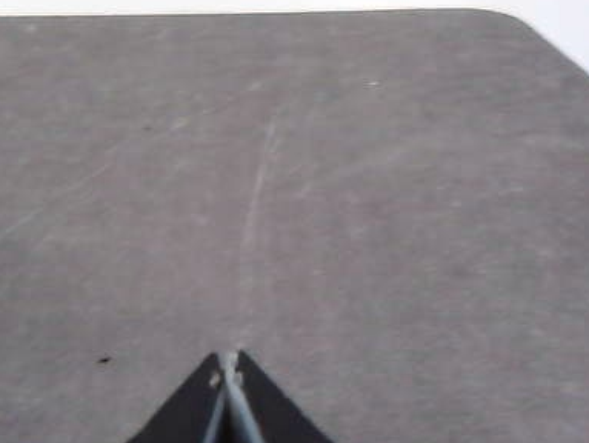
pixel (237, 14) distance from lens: 72.7 centimeters.
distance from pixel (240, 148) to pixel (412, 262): 16.2 centimeters.
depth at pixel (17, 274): 34.9 centimeters.
